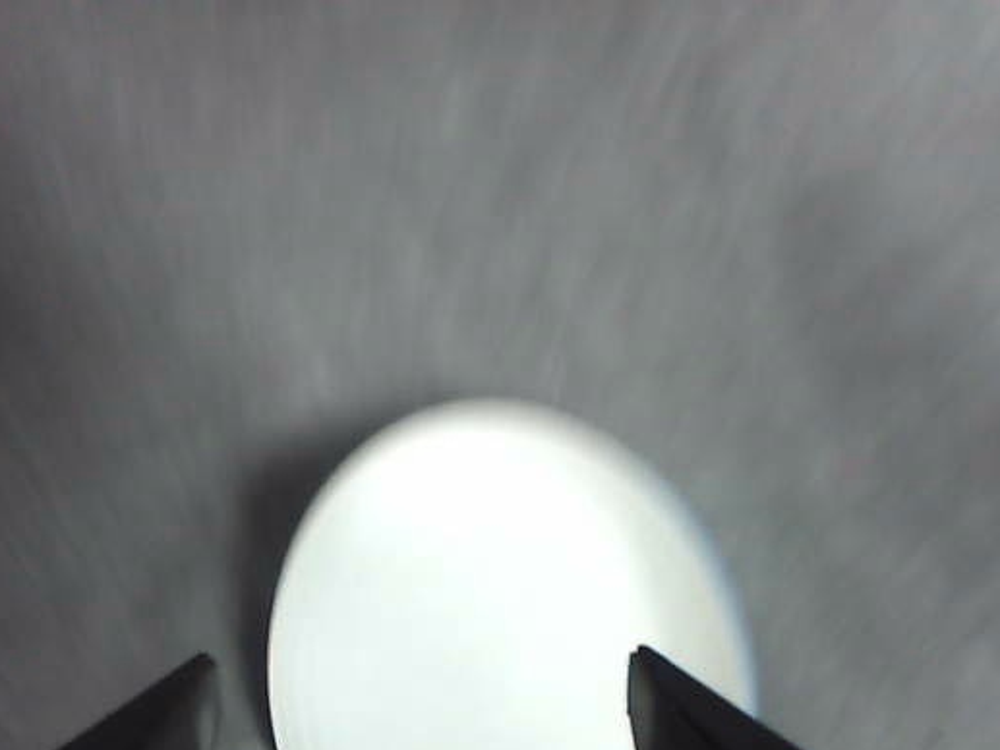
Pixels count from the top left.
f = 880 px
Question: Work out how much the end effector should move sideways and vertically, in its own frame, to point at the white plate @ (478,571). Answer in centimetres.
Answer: right: 2.1 centimetres, down: 9.8 centimetres

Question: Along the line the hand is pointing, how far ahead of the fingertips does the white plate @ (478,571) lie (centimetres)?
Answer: approx. 22.1 centimetres

